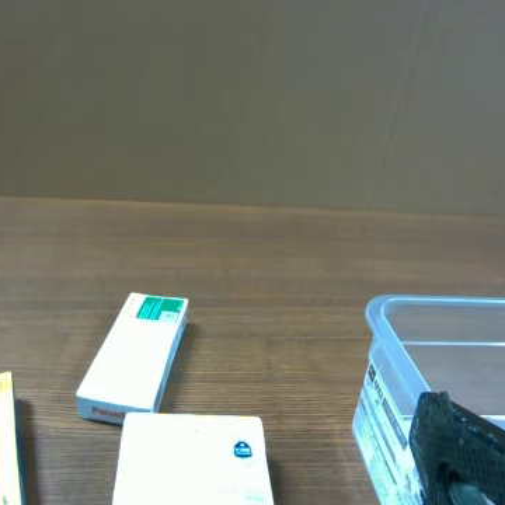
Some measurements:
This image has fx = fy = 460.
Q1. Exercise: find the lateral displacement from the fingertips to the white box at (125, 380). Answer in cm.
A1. Left by 4.6 cm

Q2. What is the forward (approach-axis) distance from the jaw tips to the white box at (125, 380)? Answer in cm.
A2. 16.2 cm

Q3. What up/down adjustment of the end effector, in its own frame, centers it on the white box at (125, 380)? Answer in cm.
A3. Down by 13.5 cm

